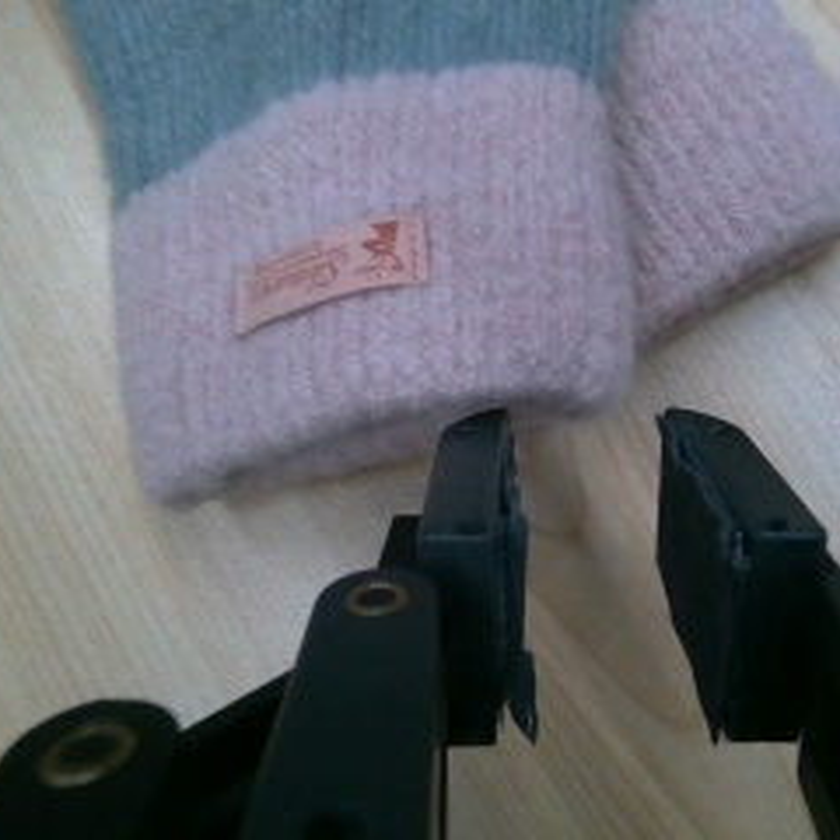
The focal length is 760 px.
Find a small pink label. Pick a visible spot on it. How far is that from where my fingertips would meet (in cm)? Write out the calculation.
Where the fingertips would meet: at (579, 478), depth ≈ 11.2 cm
Small pink label: at (369, 253), depth ≈ 10.8 cm
Ahead = object depth − fingertip depth = 10.8 − 11.2 = -0.4 cm
Right of the fingertips ≈ -3.0 cm
Down from the fingertips ≈ -3.2 cm
Total distance = √(ahead² + right² + down²) = √((-0.4)² + (-3.0)² + (-3.2)²) = 4.4 cm
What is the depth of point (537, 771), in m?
0.124
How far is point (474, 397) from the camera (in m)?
0.099
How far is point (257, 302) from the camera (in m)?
0.111
